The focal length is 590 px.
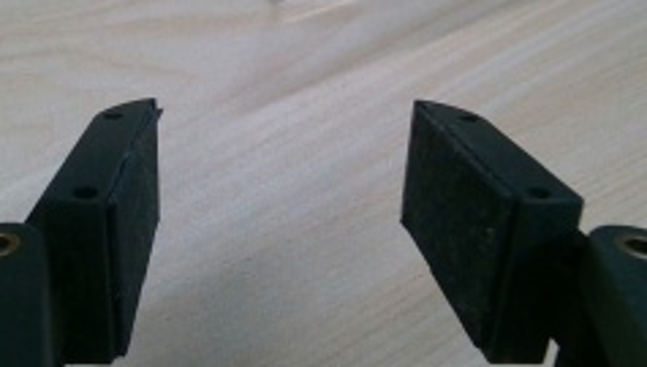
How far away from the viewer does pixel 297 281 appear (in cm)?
13.7

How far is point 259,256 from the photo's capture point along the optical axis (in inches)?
5.43

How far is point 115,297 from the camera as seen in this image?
76 millimetres

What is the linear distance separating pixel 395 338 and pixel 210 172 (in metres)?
0.058

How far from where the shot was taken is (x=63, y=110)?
5.65 inches

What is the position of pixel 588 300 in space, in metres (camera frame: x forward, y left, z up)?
(0.073, -0.030, -0.013)

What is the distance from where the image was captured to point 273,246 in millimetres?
140

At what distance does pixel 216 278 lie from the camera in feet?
0.435

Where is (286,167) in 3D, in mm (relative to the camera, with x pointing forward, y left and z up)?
(151, 10, 4)

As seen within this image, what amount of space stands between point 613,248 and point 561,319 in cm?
1.3

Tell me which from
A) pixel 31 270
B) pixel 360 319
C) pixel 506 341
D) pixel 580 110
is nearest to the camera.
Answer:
pixel 31 270

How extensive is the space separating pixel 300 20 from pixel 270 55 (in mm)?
18

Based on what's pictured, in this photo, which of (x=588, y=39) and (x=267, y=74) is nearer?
(x=267, y=74)

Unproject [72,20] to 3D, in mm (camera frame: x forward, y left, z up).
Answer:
(157, 72, 46)

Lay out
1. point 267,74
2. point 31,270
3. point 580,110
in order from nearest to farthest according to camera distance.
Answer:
point 31,270
point 267,74
point 580,110

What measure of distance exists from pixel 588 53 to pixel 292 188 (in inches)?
4.49

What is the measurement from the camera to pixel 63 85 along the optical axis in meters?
0.147

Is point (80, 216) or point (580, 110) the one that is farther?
point (580, 110)

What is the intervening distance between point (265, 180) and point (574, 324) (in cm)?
8.5

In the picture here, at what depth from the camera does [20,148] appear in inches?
5.33

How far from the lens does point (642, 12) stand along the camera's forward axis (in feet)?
0.710

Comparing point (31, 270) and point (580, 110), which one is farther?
point (580, 110)

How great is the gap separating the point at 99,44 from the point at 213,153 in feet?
0.153
